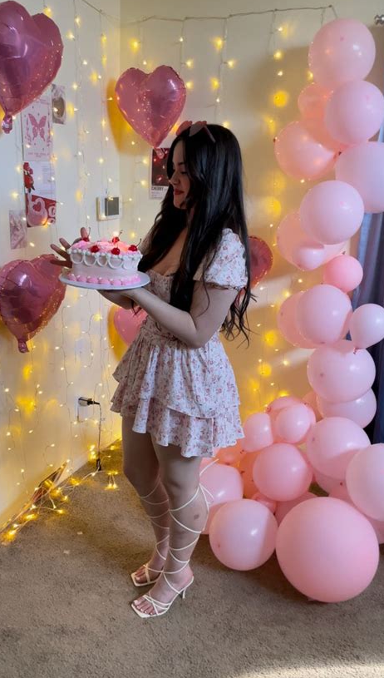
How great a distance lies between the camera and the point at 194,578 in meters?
1.94

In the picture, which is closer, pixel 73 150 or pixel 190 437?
pixel 190 437

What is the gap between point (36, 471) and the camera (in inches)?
90.8

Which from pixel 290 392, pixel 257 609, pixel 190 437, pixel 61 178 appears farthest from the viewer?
pixel 290 392

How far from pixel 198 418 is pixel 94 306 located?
1.14 m

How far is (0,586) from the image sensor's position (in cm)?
187

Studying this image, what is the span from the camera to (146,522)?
224 cm

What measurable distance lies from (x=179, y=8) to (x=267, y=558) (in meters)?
2.11

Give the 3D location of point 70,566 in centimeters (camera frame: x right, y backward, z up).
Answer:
(-41, -198, -77)

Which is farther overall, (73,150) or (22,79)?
(73,150)

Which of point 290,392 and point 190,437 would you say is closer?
point 190,437

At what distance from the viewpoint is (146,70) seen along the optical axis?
2.47 m

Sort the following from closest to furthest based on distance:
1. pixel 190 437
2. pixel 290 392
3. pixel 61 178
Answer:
pixel 190 437 → pixel 61 178 → pixel 290 392

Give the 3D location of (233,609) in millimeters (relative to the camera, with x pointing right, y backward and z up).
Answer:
(130, -1815, -840)

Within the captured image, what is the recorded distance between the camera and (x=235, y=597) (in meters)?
1.87

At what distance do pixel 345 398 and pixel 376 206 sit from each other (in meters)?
0.64

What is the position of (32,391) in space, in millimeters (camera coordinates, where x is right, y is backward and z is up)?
(-602, -2201, -198)

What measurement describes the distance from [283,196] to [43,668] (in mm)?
1841

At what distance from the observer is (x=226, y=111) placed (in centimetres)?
236

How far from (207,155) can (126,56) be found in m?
1.33

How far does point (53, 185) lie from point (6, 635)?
4.84 ft

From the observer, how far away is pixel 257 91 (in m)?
2.30

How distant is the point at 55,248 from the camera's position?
1543mm
